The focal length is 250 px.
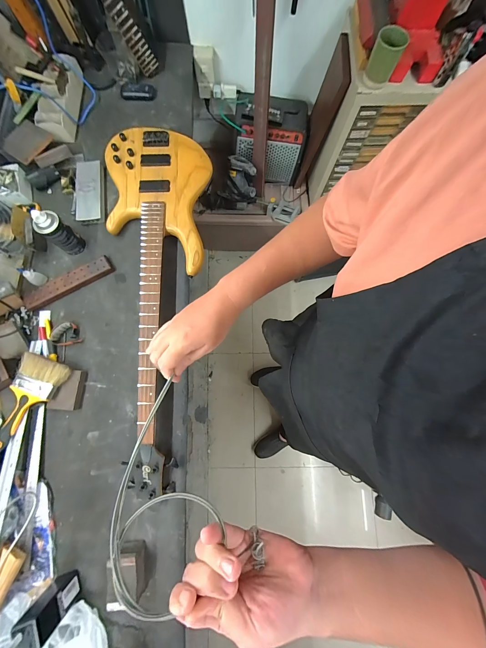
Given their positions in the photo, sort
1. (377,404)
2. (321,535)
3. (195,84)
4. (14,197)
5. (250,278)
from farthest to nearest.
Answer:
(321,535), (195,84), (14,197), (250,278), (377,404)

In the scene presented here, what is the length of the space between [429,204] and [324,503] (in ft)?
4.949

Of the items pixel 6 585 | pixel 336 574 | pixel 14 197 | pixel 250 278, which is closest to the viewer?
pixel 336 574

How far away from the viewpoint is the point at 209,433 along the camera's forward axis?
1.375 meters

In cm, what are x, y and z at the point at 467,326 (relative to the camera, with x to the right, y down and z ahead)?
(15.6, 0.2, 17.7)

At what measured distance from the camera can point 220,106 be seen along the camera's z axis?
3.489 ft

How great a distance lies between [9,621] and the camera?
0.524m

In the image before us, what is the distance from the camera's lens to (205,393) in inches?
55.44

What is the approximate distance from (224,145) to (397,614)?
5.546 ft

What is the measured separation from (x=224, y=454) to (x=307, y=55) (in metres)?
1.772

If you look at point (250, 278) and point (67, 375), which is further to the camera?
point (67, 375)

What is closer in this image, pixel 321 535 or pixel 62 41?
pixel 62 41

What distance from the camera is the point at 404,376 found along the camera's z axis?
0.228 metres

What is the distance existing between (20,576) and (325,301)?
885 millimetres

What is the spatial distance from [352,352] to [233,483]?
4.360ft

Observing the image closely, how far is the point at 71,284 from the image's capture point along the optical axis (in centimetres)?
72.0

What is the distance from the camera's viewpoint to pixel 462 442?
171 mm

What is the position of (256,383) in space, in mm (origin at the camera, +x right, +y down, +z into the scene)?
(76, 336, 1440)

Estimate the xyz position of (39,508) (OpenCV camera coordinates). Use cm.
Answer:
(-49.5, 44.9, 62.0)

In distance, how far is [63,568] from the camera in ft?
1.984

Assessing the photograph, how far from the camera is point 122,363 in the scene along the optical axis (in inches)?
27.40

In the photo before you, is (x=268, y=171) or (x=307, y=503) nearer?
(x=268, y=171)

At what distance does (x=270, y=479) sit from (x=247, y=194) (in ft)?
4.599
